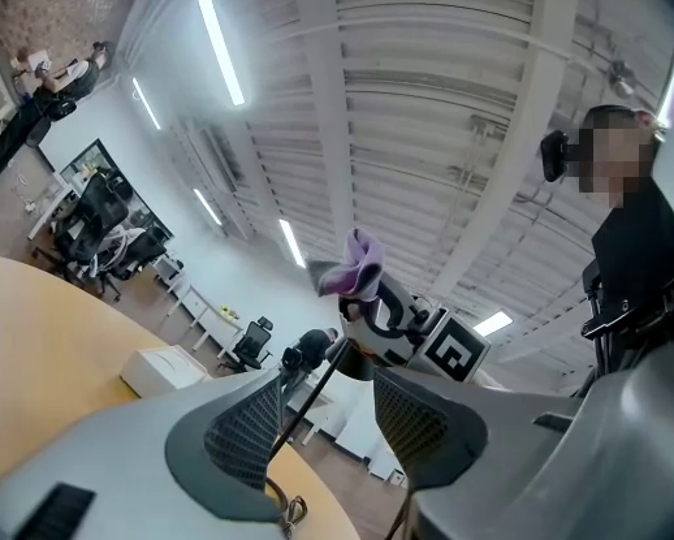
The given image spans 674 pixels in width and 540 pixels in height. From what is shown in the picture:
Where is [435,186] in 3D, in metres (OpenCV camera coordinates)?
(1.001, -0.843, 1.789)

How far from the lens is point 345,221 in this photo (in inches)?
104.92

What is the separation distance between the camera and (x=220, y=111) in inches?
75.68

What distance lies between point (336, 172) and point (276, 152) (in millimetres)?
1171

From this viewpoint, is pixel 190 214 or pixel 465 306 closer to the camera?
pixel 465 306

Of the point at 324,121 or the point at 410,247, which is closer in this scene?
the point at 324,121

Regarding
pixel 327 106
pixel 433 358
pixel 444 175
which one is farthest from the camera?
pixel 444 175

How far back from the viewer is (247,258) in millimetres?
4548

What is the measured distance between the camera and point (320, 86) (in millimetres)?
1277

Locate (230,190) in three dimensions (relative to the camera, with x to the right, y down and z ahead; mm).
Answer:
(-2121, -1593, 3472)

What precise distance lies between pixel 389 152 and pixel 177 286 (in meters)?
5.508

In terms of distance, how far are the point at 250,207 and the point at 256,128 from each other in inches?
80.59

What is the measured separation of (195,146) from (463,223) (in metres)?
4.401

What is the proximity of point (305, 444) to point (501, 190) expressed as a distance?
3.405 meters

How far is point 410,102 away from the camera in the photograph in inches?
50.51

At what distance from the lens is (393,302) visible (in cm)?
25.3

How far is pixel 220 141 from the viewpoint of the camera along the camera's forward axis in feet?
9.027

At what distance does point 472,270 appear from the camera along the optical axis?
230.1 centimetres

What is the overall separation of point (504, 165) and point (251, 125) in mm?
3004

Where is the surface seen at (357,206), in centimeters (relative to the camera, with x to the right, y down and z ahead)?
(27.5, -86.7, 257.9)

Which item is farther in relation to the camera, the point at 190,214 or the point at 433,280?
the point at 190,214

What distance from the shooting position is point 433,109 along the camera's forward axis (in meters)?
1.240

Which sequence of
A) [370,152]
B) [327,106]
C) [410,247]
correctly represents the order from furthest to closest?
[410,247] > [370,152] > [327,106]
